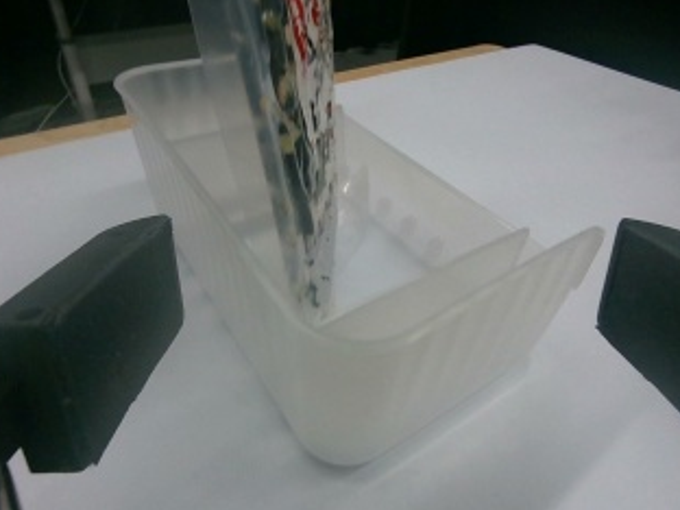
what is distance of pixel (x=38, y=188) to the camera
[centimetres] Around 34.3 centimetres.
More than 10 centimetres between the camera and pixel (x=591, y=232)? Yes or no? Yes.
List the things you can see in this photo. Translucent plastic bin, upright patterned item, white surface, dark gripper fingers
How far away does pixel (x=90, y=288) sit from the point where this was shot, in centimetres? Close to 7.0 centimetres.
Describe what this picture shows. A translucent plastic bin with a thin, multicoloured item standing upright in it sits on a white surface between two dark gripper fingers.
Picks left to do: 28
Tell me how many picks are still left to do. There are 28 picks left to do.
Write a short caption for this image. A gripper facing a clear plastic bin that holds a thin upright item.
Is pixel (x=650, y=264) nearer to the point the photo was taken from than the tub located at (x=421, y=351)? Yes or no? Yes.
